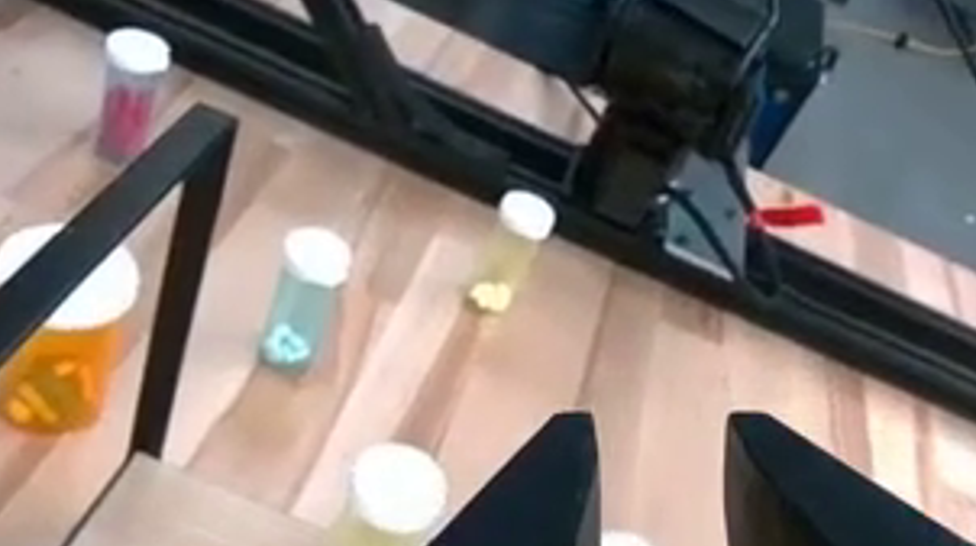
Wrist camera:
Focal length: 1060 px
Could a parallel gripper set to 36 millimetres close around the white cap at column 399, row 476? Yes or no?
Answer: Yes.
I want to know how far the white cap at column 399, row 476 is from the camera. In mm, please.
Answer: 294 millimetres.
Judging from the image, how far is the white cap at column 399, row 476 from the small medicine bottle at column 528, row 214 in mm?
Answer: 228 millimetres.
